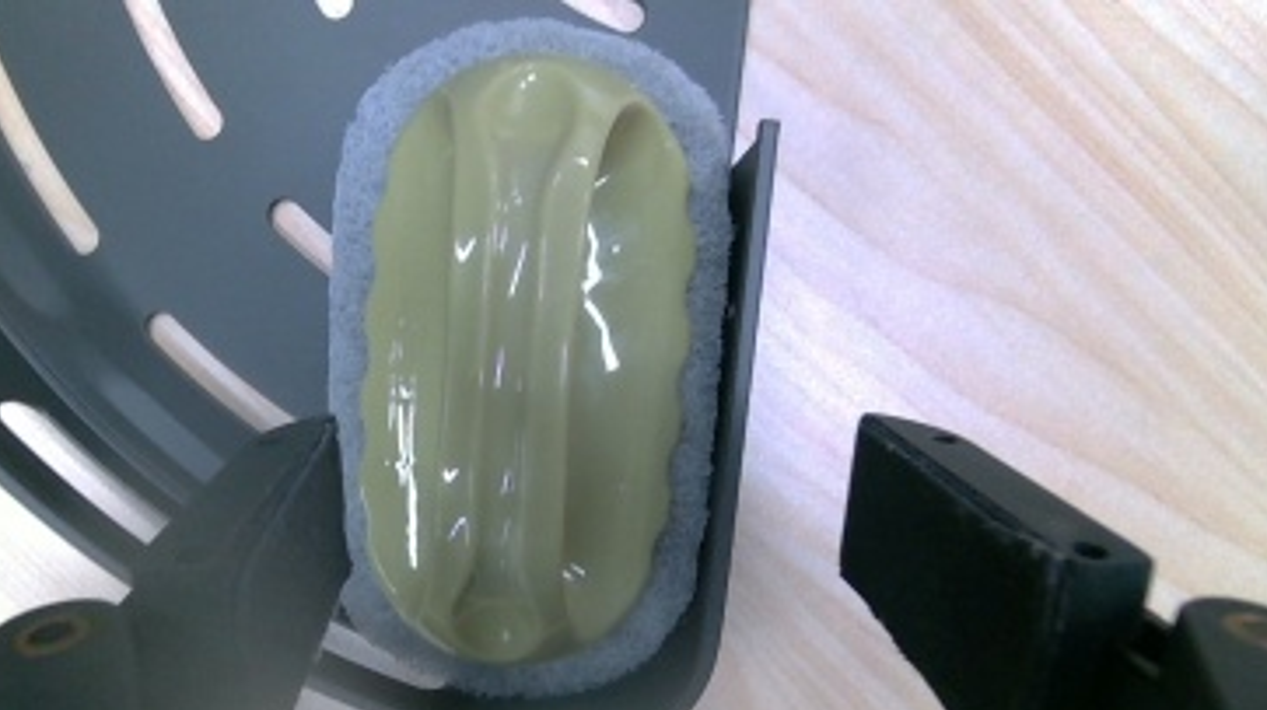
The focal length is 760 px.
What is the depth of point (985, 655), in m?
0.075
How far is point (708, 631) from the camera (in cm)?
14.4
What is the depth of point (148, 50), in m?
0.174
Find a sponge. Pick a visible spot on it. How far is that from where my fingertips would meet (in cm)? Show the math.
Where the fingertips would meet: at (587, 463), depth ≈ 11.2 cm
Sponge: at (593, 662), depth ≈ 15.9 cm
Forward = object depth − fingertip depth = 15.9 − 11.2 = 4.7 cm
Right of the fingertips ≈ 0.5 cm
Down from the fingertips ≈ 4.4 cm
Straight-line distance = √(forward² + right² + down²) = √(4.7² + 0.5² + 4.4²) = 6.5 cm
